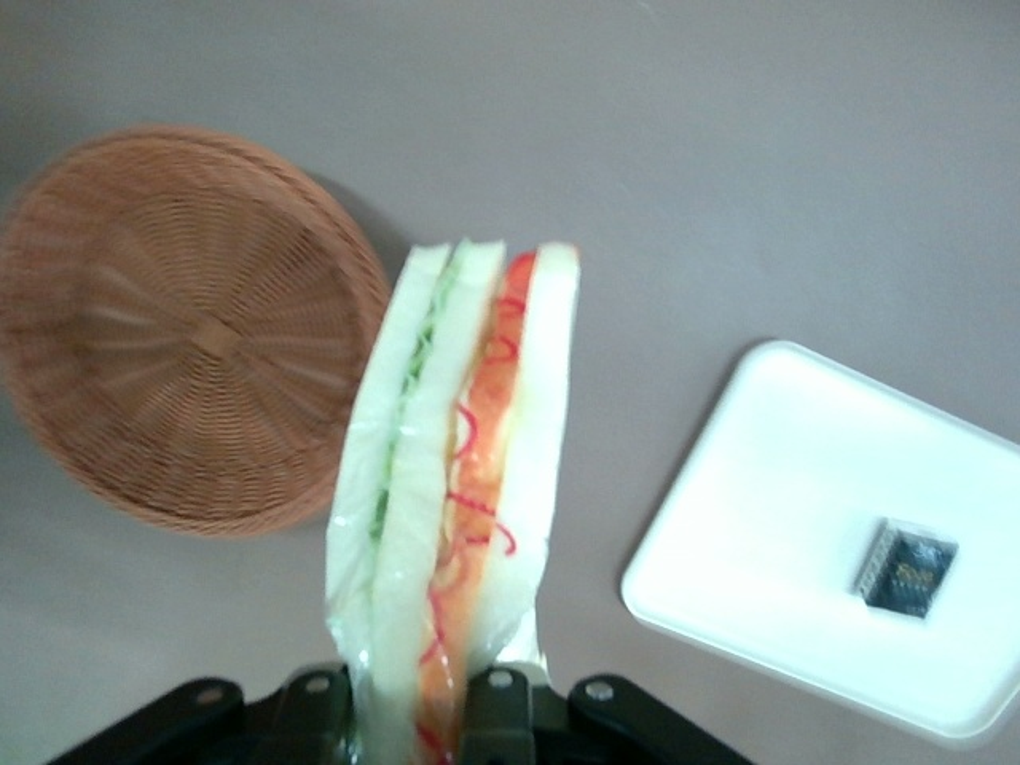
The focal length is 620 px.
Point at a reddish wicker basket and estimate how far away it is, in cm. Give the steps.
Pixel: (193, 295)
Endpoints: (125, 510), (232, 136)
Apparent size = sqrt((232 - 125)^2 + (510 - 136)^2) = 389 px
Actual size ≈ 28.9 cm
Distance from the camera = focal length * actual size / apparent size = 620 * 28.9 / 389 = 46.1 cm
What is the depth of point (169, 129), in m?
0.401
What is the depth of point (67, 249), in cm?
44.9
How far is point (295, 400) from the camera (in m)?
0.487
